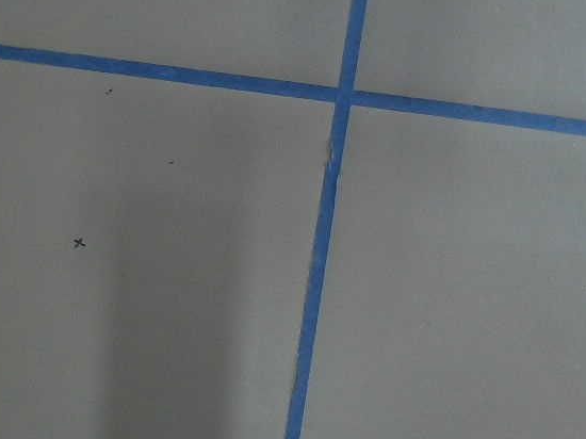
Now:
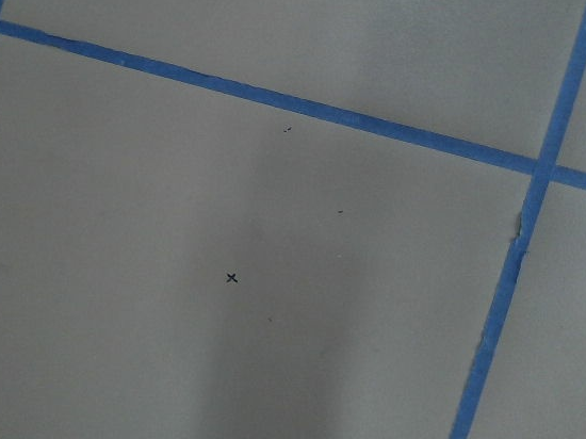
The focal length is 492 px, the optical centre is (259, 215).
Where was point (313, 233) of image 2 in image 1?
[149, 187]
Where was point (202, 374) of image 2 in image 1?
[67, 338]
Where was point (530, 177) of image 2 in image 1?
[333, 104]
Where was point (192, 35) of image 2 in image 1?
[0, 10]
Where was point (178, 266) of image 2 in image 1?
[25, 240]
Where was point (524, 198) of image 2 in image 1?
[331, 124]
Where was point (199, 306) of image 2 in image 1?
[53, 274]
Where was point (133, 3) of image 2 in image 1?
out of view
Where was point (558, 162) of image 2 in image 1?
[355, 87]
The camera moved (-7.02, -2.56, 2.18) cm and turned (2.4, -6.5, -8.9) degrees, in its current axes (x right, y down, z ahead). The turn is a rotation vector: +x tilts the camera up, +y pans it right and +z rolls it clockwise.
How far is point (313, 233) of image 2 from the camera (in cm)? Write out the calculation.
In image 1: (149, 187)
Lens distortion: small
Without the rotation = (149, 187) rotated by (-2.4, 6.5, 8.9) degrees = (210, 196)
Disparity in x = 210 - 313 = -103 px
Pixels from centre = 210 - 259 = -49 px
Depth = (focal length · move right - pixels from centre · move ahead) / disparity = (492 · (-7.02) - (-49) · 2.18) / (-103) = (-3453.84 - (-106.82)) / (-103) = -3347.02 / (-103) = 32.5 cm
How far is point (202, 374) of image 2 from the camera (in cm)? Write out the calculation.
In image 1: (67, 338)
Lens distortion: small
Without the rotation = (67, 338) rotated by (-2.4, 6.5, 8.9) degrees = (110, 329)
Disparity in x = 110 - 202 = -92 px
Pixels from centre = 110 - 259 = -149 px
Depth = (focal length · move right - pixels from centre · move ahead) / disparity = (492 · (-7.02) - (-149) · 2.18) / (-92) = (-3453.84 - (-324.82)) / (-92) = -3129.02 / (-92) = 34.0 cm
